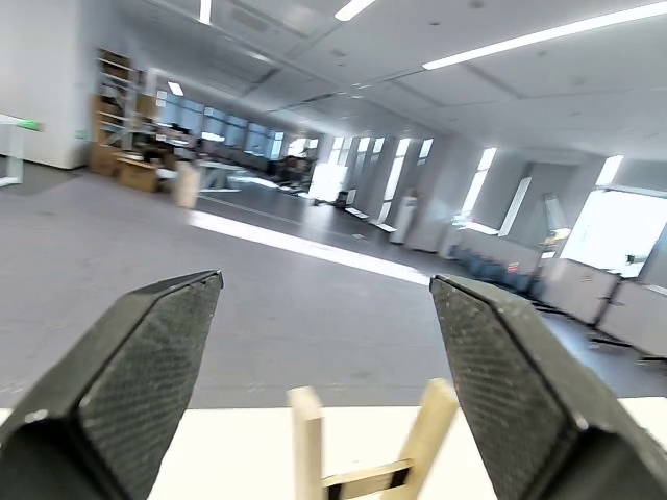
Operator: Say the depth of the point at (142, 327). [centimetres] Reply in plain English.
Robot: The point at (142, 327) has a depth from the camera of 6.3 cm.
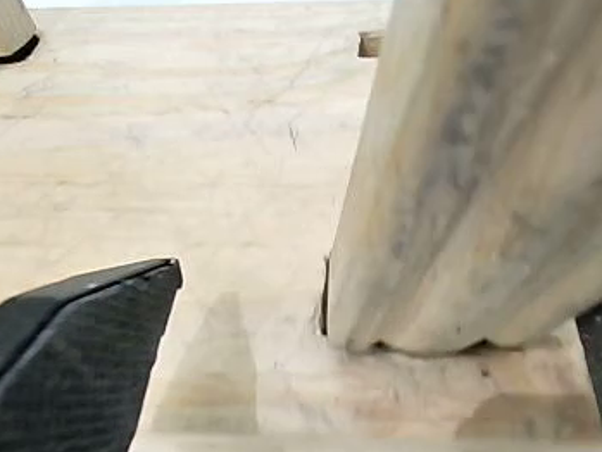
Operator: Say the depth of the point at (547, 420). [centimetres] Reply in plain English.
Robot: The point at (547, 420) has a depth from the camera of 8.9 cm.
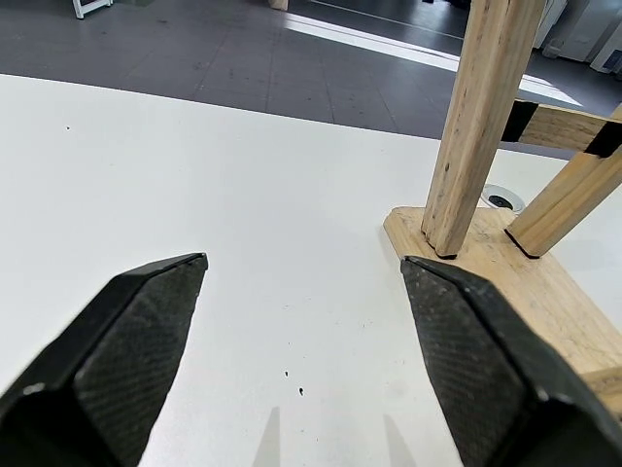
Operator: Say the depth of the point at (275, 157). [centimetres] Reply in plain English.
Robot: The point at (275, 157) has a depth from the camera of 35.2 cm.
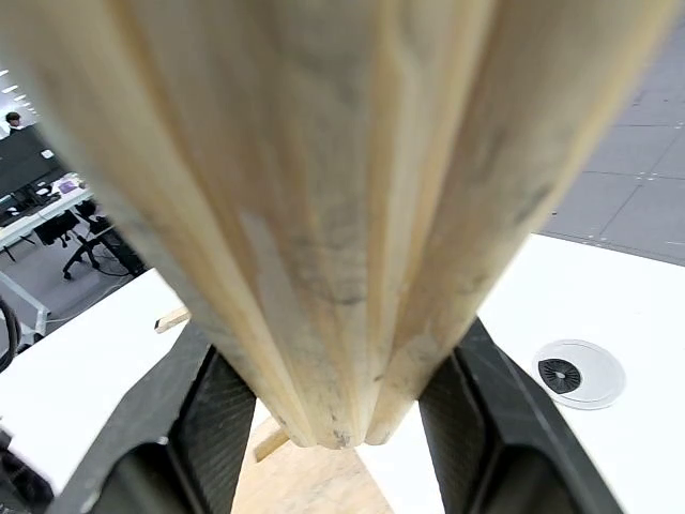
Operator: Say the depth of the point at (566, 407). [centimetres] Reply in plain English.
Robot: The point at (566, 407) has a depth from the camera of 22.8 cm.
